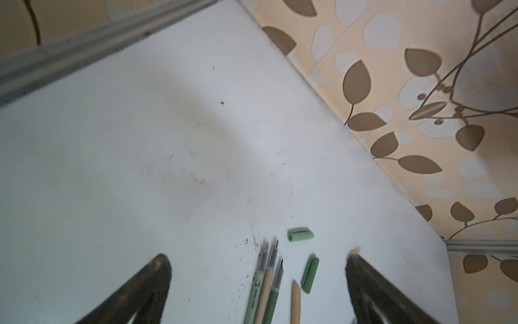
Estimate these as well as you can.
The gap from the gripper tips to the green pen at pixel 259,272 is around 21cm.
